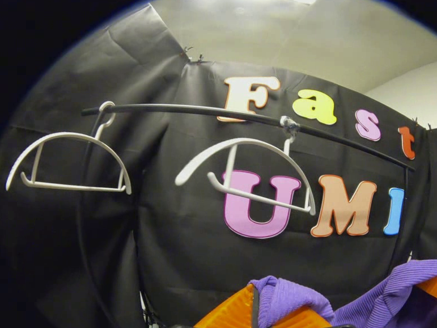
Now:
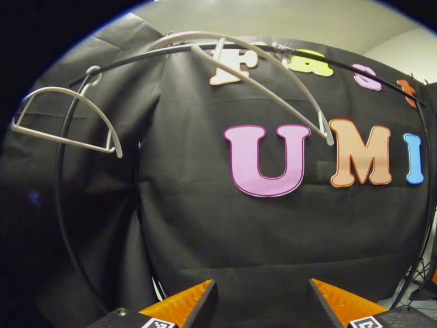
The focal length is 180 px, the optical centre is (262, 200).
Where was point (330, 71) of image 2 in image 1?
[333, 119]
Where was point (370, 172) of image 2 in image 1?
[348, 225]
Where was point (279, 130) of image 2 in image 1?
[272, 180]
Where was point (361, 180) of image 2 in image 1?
[339, 232]
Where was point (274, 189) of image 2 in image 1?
[260, 232]
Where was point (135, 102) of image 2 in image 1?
[145, 128]
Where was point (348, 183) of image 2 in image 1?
[326, 233]
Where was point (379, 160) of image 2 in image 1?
[359, 214]
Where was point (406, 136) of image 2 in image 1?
[391, 190]
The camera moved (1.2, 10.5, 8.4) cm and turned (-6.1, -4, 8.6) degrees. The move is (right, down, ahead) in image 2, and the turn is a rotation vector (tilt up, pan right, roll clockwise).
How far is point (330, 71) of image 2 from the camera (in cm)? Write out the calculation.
Match in image 1: (333, 119)
Lens distortion: too large to triangulate
Depth by eye ≈ 58.5 cm
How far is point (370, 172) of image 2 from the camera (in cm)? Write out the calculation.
Match in image 1: (348, 225)
Lens distortion: too large to triangulate
Depth by eye ≈ 63.6 cm
